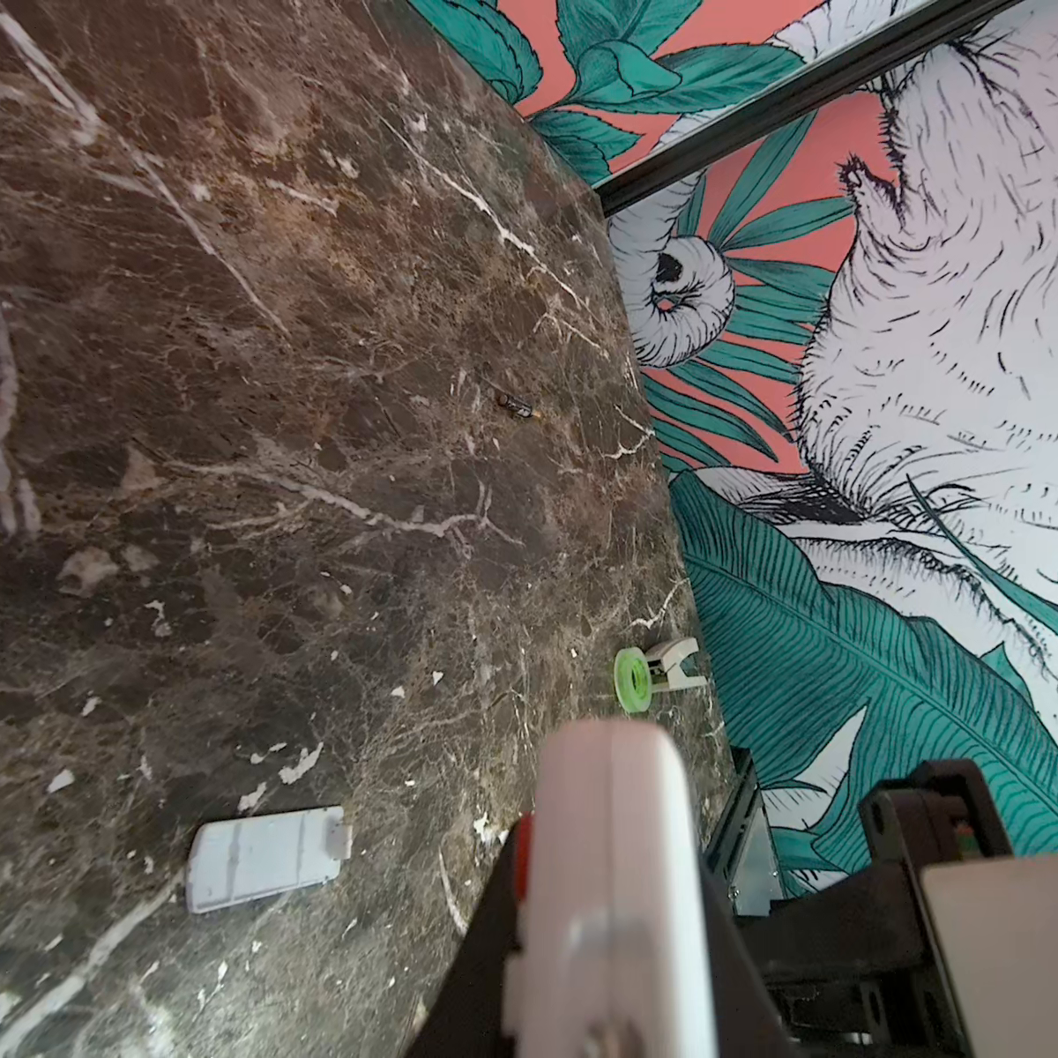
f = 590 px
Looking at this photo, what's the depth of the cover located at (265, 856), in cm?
Looks like 21.8 centimeters.
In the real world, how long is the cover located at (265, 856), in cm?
Roughly 6.0 centimeters.
